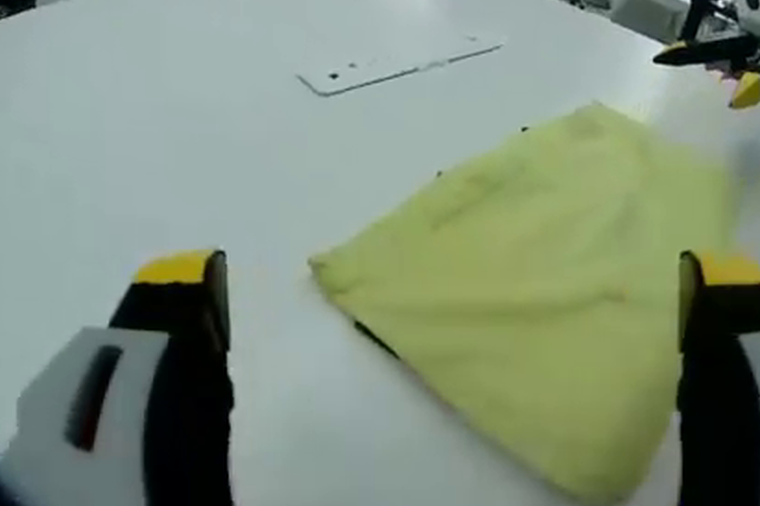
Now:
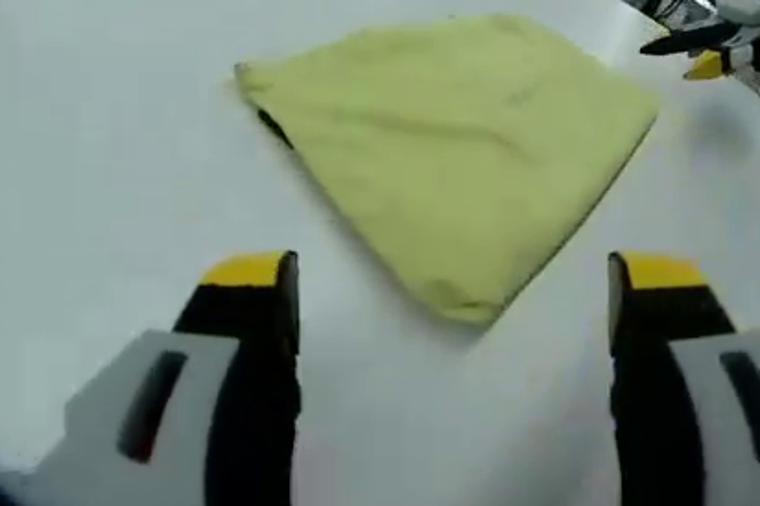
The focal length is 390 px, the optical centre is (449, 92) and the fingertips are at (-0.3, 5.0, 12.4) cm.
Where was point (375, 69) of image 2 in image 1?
[464, 233]
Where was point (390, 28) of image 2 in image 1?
[465, 166]
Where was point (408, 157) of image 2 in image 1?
[533, 350]
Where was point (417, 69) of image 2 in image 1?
[513, 221]
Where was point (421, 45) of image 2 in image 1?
[504, 183]
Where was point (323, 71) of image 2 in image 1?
[408, 249]
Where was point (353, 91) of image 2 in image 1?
[453, 273]
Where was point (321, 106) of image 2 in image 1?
[422, 305]
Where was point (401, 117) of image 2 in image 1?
[513, 297]
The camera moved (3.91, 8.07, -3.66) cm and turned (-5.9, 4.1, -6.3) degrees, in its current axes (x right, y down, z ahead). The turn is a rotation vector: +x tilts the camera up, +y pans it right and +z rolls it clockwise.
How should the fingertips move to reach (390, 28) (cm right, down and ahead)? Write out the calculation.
Same point in image 1: (465, 166)
Lens distortion: small
Corrected for the turn = (465, 166) rotated by (5.9, -4.1, 6.3) degrees = (431, 125)
Disparity in y = 125 - 28 = 97 px
Pixels from centre = 125 - 92 = 33 px
Depth = (focal length * move down - pixels from centre * move ahead) / disparity = (390 * 8.07 - 33 * (-3.66)) / 97 = (3147.3 - (-120.78)) / 97 = 3268.08 / 97 = 33.7 cm
Right of the camera ~ -5.3 cm
Down from the camera ~ -5.6 cm
Offset = (right, down, depth) - fingertips = (-5.3, -5.6, 33.7) - (-0.3, 5.0, 12.4) = (-5.0, -10.6, 21.3) cm
Would the fingertips close on that exact spot? no
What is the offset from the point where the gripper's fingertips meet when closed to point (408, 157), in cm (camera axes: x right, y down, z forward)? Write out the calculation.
Same point in image 1: (533, 350)
Lens distortion: too large to triangulate
Estimated depth ~ 21.5 cm
Right of the camera = (x - centre x) * depth / focal length = (408 - 449) * 21.5 / 390 = -2.3 cm
Down from the camera = (y - centre y) * depth / focal length = (157 - 92) * 21.5 / 390 = 3.6 cm
Offset = (right, down, depth) - fingertips = (-2.3, 3.6, 21.5) - (-0.3, 5.0, 12.4) = (-2.0, -1.4, 9.1) cm
Would the fingertips close on that exact spot? no
